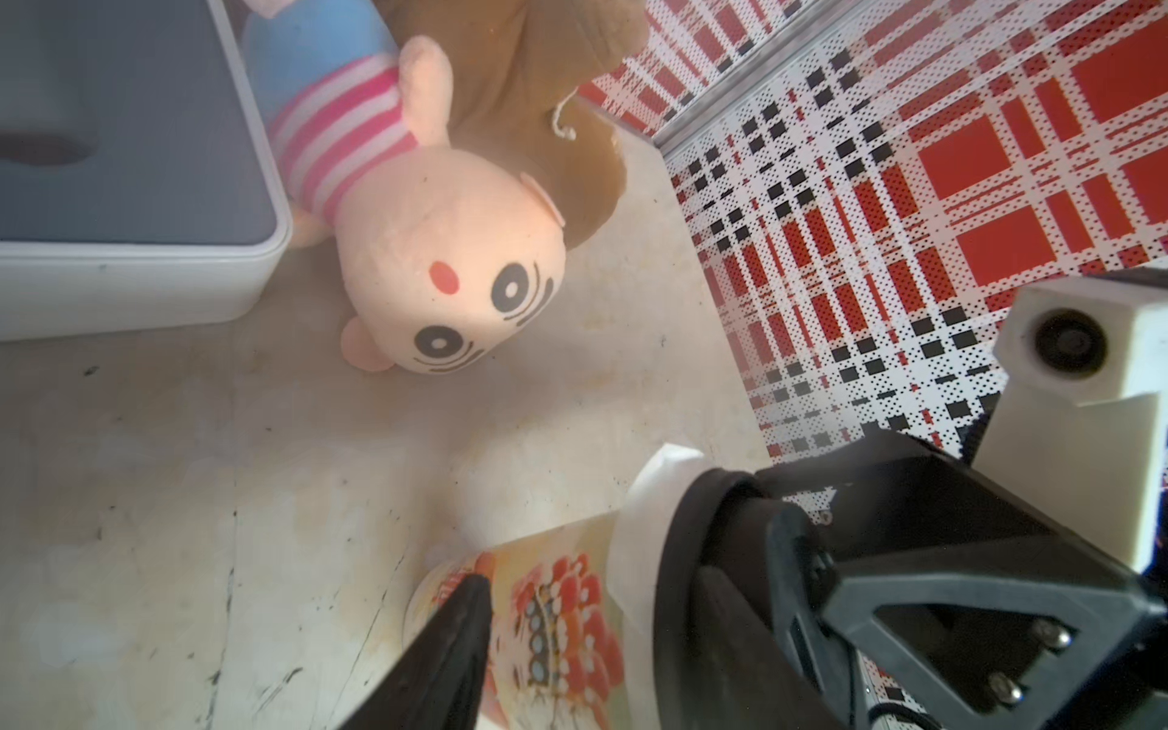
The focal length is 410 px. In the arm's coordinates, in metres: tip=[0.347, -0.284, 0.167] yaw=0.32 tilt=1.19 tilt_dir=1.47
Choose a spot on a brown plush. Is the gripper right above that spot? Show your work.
Brown plush: pixel (525, 49)
Spot straight below the gripper: (347, 609)
Offset right in the picture ≈ -0.023 m, ignoring height (the point only appears right of the landing spot because of the viewpoint)
Offset up in the picture ≈ 0.253 m
Picture right, in the arm's axes = (cos(yaw), sin(yaw)) = (cos(0.32), sin(0.32)) = (0.949, 0.315)
Picture up, in the arm's axes = (-sin(yaw), cos(yaw)) = (-0.315, 0.949)
Move = offset right × picture right + offset up × picture up = -0.023 × (0.949, 0.315) + 0.253 × (-0.315, 0.949) = (-0.102, 0.233) m
Target = tip + move = (0.347, -0.284) + (-0.102, 0.233) = (0.245, -0.051) m
Length of the move = √((-0.102)² + 0.233²) = 0.254 m
Lined up (within 0.02 m)? 0.254 ≥ 0.02, so no
